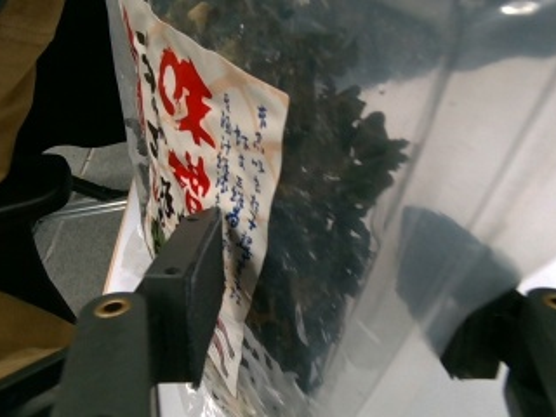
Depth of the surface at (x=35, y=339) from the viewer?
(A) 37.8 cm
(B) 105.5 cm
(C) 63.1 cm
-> A
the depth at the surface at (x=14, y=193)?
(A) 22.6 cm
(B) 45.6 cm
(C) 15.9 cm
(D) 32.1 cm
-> D
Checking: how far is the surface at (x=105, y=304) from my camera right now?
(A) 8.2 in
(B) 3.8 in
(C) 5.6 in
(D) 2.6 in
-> D
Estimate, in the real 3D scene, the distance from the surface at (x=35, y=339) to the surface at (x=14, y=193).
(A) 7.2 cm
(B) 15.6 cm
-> B
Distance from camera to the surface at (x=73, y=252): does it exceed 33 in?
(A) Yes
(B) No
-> A
